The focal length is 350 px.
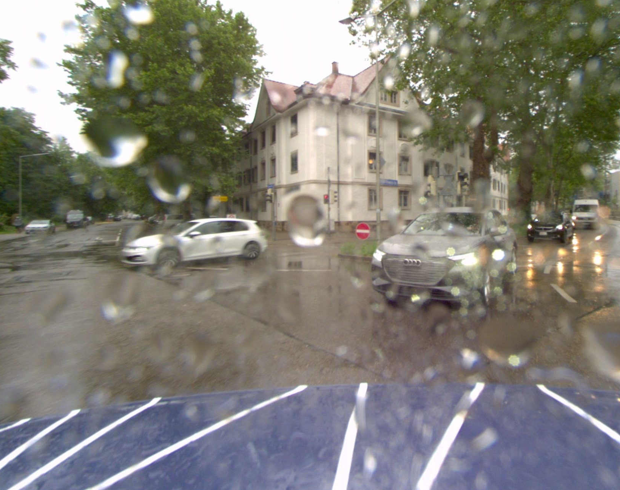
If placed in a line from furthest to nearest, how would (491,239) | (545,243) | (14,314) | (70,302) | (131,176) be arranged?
(131,176)
(545,243)
(70,302)
(14,314)
(491,239)

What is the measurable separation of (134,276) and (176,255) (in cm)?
114

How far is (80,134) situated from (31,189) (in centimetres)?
3012

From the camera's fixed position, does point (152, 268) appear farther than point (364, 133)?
No

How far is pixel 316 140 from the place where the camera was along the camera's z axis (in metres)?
24.9

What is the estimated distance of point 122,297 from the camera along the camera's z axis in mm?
7967

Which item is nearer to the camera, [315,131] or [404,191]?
[315,131]

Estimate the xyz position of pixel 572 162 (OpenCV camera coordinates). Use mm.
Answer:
(28506, -8811, 32671)

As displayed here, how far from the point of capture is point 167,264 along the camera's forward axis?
10.8 m

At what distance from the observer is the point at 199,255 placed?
37.1 feet

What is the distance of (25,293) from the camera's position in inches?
358

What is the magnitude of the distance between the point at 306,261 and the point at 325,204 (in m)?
6.46

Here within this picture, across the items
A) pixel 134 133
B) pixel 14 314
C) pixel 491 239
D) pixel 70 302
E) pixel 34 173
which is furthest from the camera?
pixel 34 173

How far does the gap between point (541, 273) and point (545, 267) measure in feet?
3.97

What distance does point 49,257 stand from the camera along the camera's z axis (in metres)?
17.3

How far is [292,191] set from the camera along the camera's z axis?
28273 mm

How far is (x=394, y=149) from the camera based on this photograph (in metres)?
27.5

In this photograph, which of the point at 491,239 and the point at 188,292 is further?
the point at 188,292

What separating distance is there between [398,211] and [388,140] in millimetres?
5946

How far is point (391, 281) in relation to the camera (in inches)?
218

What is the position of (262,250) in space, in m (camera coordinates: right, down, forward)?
(-1.52, 0.16, 12.64)

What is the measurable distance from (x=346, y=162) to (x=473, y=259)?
72.5ft

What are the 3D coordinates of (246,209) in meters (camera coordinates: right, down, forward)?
(-6.73, -4.16, 40.52)
